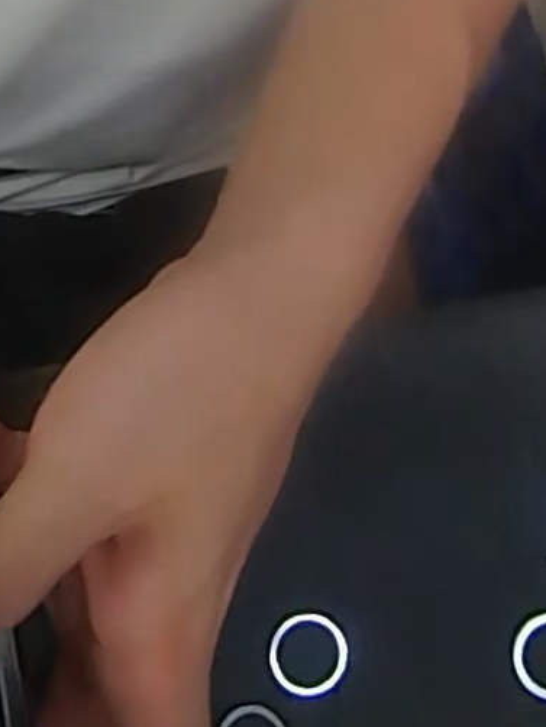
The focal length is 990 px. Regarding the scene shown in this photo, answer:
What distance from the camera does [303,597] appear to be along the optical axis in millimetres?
315

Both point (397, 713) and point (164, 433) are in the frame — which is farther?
point (397, 713)

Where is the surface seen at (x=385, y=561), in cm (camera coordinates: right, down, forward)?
(3.6, 6.2, 31.7)

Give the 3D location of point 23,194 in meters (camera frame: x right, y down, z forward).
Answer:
(-0.113, -0.077, 0.448)

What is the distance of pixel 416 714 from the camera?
1.015ft

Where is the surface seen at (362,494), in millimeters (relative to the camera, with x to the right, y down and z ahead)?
(29, 41, 319)

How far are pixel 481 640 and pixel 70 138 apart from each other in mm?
239

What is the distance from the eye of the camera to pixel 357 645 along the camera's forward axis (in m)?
0.312

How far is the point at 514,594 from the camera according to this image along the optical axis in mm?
318

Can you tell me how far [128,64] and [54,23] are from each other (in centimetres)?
3.8

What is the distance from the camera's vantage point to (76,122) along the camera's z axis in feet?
1.226

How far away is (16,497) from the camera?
0.211 metres

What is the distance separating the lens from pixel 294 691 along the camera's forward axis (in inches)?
12.16

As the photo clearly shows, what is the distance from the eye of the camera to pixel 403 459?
32.2cm

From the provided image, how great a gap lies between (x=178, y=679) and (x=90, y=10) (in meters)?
0.198

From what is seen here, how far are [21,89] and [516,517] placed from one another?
0.728ft

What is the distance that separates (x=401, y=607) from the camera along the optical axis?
1.034ft

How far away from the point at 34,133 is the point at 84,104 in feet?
0.086

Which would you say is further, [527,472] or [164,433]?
[527,472]

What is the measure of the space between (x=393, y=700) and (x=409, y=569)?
0.039 m
